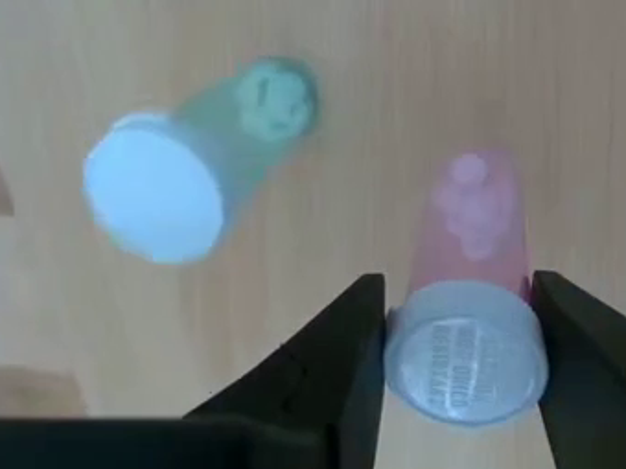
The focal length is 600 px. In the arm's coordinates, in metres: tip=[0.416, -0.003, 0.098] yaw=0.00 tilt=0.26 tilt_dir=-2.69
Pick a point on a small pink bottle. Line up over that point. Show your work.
Small pink bottle: pixel (464, 354)
Where the gripper would land: (450, 298)
Gap right in the image ~ 0.005 m
Gap up in the image ~ 0.007 m, after correcting for the viewing angle (in raw pixels, the point is below the landing spot)
Image right, in the arm's axes = (cos(yaw), sin(yaw)) = (cos(0.00), sin(0.00)) = (1.000, 0.000)
Image up, in the arm's axes = (-sin(yaw), cos(yaw)) = (0.000, 1.000)
Move = gap right * image right + gap up * image up = 0.005 * (1.000, 0.000) + 0.007 * (0.000, 1.000) = (0.005, 0.007) m
Target = tip + move = (0.416, -0.003) + (0.005, 0.007) = (0.421, 0.004) m
Distance to move = sqrt(0.005**2 + 0.007**2) = 0.009 m
Lined up before moving (within 0.02 m)? 0.009 < 0.02, so yes
